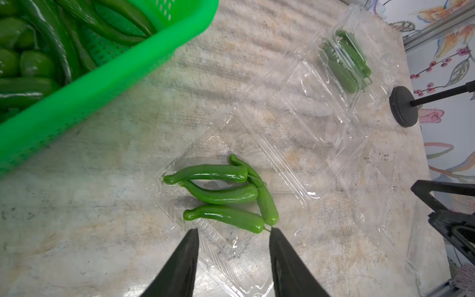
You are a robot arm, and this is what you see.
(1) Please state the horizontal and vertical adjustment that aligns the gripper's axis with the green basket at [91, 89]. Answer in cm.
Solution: Left: 9.3 cm; up: 6.9 cm.
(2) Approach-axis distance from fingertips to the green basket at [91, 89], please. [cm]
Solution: 4.9 cm.
